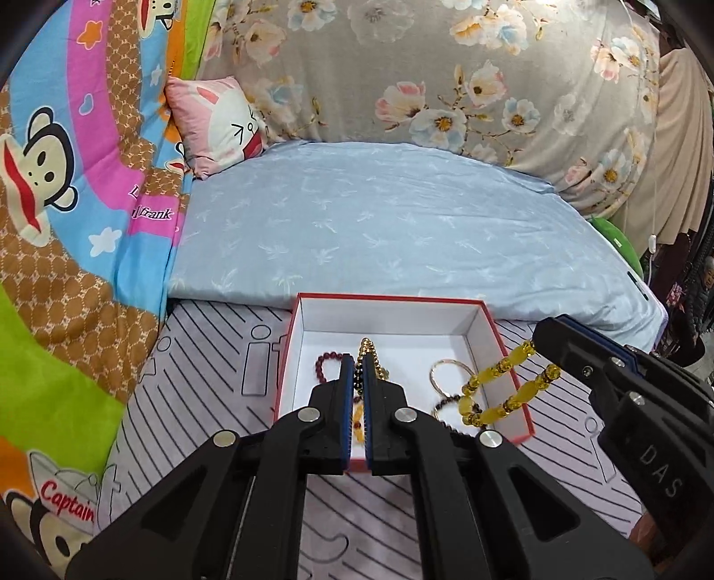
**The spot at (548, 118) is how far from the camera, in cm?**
Depth: 72.3 centimetres.

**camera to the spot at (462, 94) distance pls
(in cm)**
Its depth is about 75.2 centimetres.

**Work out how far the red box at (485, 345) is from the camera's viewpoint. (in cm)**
Estimated at 30.3 centimetres.

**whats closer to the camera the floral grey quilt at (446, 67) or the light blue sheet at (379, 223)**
The light blue sheet, by the look of it.

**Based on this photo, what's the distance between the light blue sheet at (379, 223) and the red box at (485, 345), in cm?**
30.1 centimetres or so.

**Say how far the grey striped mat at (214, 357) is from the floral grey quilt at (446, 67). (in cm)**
105.0 centimetres

